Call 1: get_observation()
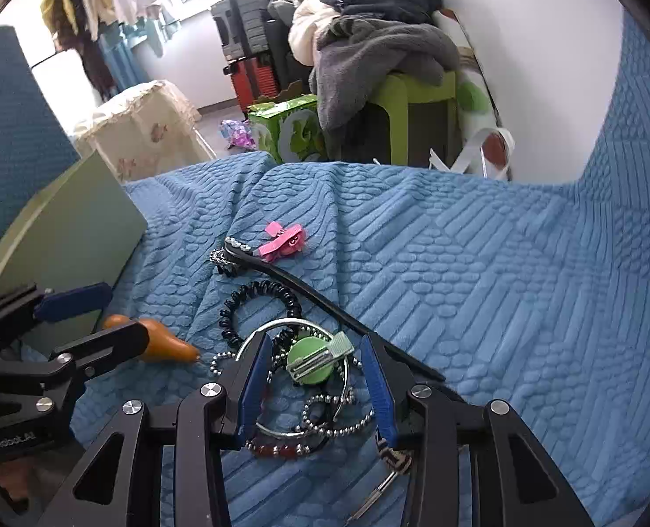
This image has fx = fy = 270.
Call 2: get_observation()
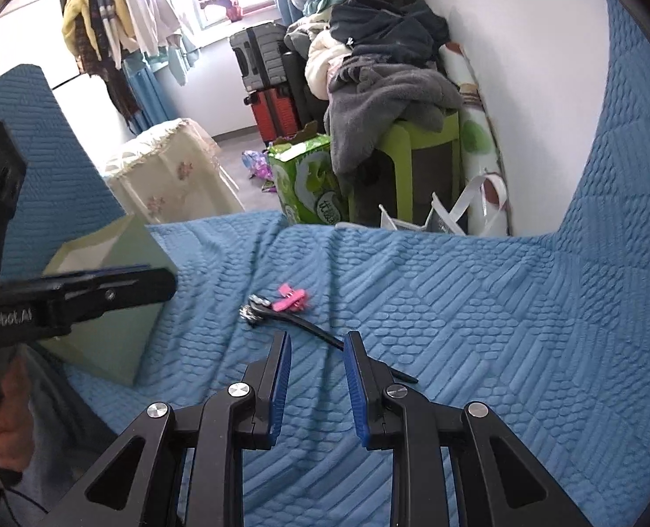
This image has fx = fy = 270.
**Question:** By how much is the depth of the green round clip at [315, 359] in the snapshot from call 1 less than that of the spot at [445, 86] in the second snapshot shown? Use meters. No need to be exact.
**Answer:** 0.28 meters

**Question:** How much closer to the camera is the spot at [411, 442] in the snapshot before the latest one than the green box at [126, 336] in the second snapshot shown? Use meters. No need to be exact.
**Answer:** 0.17 meters

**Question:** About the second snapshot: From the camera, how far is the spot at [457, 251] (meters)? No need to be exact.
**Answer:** approx. 0.28 meters

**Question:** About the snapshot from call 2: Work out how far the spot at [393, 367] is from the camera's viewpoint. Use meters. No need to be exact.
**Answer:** approx. 0.21 meters

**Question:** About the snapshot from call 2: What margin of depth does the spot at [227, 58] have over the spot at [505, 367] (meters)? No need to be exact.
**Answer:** approx. 1.37 meters

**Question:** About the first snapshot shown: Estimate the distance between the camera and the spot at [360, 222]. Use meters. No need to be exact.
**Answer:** approx. 0.21 meters

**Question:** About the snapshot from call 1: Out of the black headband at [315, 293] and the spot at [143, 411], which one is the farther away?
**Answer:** the black headband at [315, 293]

